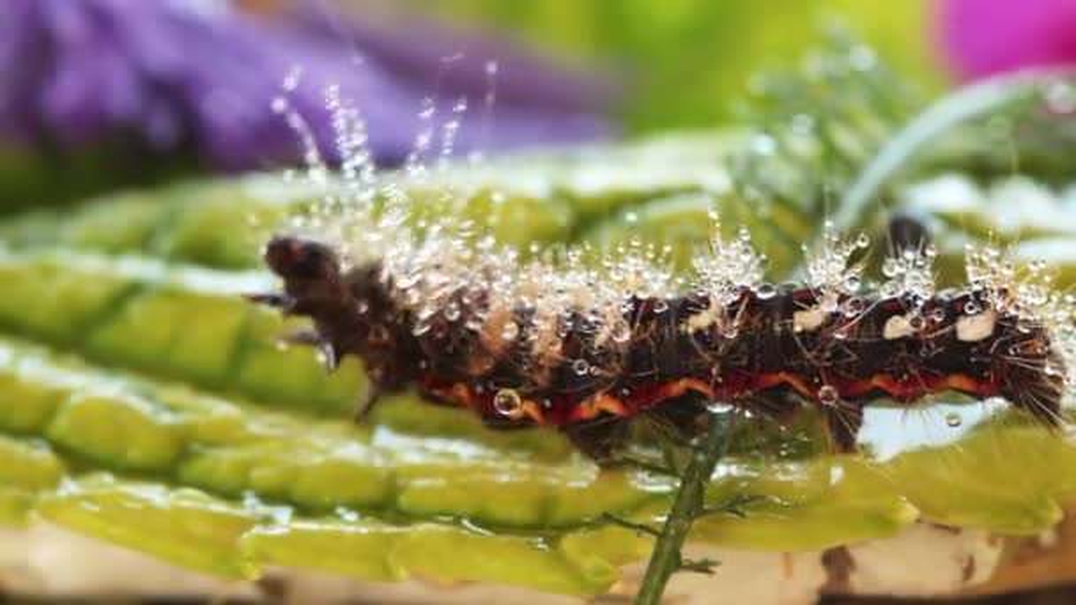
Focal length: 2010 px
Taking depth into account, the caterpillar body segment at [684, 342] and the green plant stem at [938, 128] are 2.2cm apart.
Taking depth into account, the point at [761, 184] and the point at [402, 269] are 1.8cm apart.
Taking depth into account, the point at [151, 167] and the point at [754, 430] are 5.0cm apart.
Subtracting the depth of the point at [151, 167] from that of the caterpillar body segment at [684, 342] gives -4.1cm.
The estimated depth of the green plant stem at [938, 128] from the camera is 8.9cm.
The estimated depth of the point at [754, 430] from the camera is 7.6cm.
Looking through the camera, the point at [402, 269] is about 7.7cm away.
